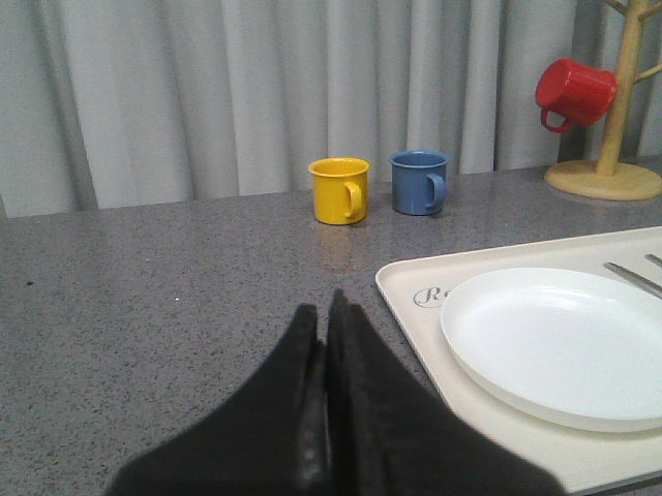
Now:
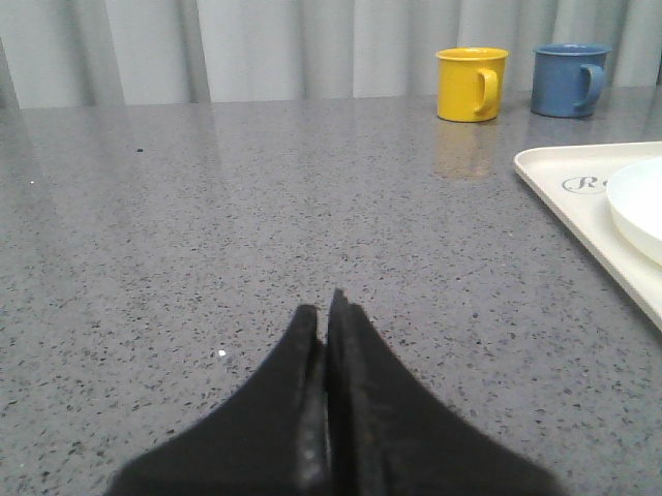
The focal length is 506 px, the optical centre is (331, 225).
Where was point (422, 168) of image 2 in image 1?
[302, 287]
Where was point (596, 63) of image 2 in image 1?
[438, 173]
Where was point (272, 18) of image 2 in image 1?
[156, 131]
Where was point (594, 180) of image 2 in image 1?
[438, 291]
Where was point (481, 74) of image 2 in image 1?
[347, 188]
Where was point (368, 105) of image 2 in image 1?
[254, 206]
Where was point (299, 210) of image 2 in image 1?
[193, 350]
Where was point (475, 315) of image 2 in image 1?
hidden
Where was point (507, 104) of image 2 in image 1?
[374, 200]
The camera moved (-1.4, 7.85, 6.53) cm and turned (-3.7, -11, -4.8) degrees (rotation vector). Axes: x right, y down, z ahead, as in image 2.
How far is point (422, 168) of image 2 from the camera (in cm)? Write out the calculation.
Same point in image 1: (302, 287)
Lens distortion: small
Without the rotation = (302, 287) rotated by (3.7, 11, 4.8) degrees = (396, 256)
Disparity in y = 256 - 168 = 88 px
Pixels from centre = 256 - 225 = 31 px
Depth = (focal length * move down - pixels from centre * move ahead) / disparity = (506 * 7.85 - 31 * 6.53) / 88 = (3972.1 - 202.43) / 88 = 3769.67 / 88 = 42.8 cm
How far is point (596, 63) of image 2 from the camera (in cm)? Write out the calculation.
Same point in image 1: (438, 173)
Lens distortion: small
Without the rotation = (438, 173) rotated by (3.7, 11, 4.8) degrees = (552, 149)
Disparity in y = 149 - 63 = 86 px
Pixels from centre = 149 - 225 = -76 px
Depth = (focal length * move down - pixels from centre * move ahead) / disparity = (506 * 7.85 - (-76) * 6.53) / 86 = (3972.1 - (-496.28)) / 86 = 4468.38 / 86 = 52.0 cm
